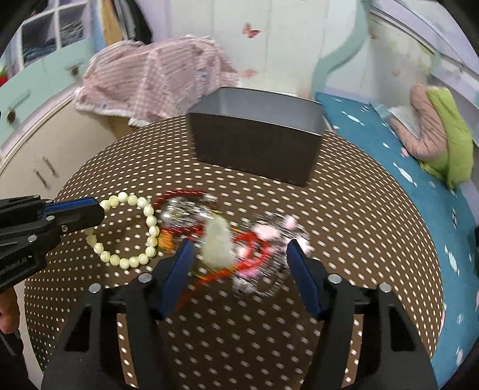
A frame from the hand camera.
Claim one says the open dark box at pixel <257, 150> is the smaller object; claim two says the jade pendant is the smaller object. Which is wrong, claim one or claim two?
claim one
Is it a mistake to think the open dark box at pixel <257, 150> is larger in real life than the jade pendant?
no
